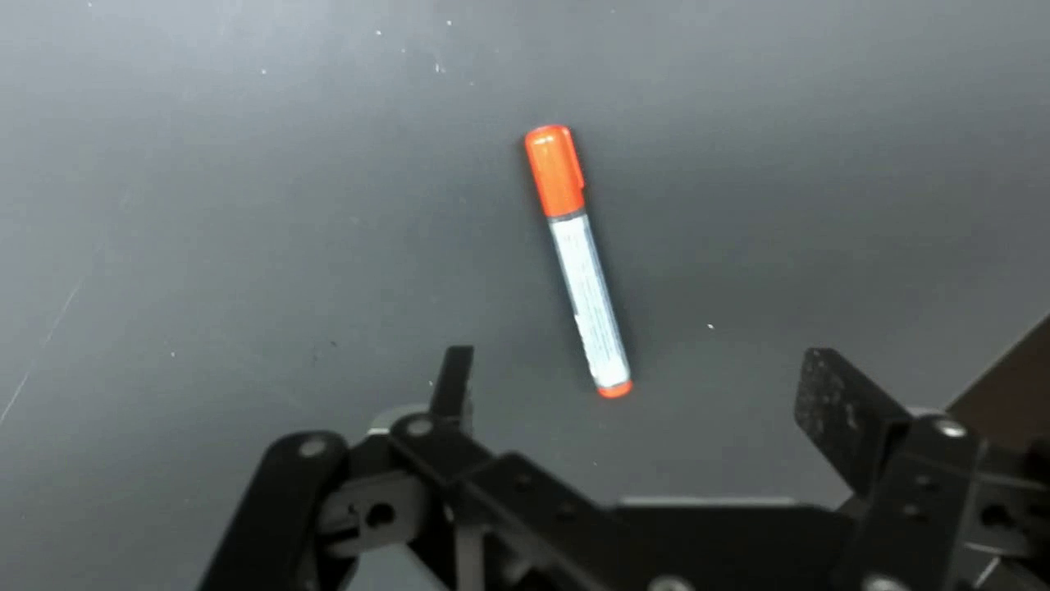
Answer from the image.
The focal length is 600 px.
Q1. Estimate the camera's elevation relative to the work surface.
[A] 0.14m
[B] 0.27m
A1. B

